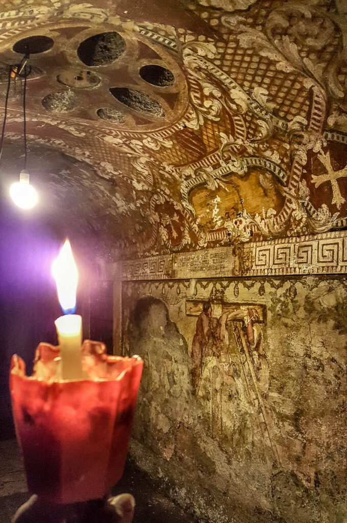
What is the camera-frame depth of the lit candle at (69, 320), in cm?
63.1
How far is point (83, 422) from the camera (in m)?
0.622
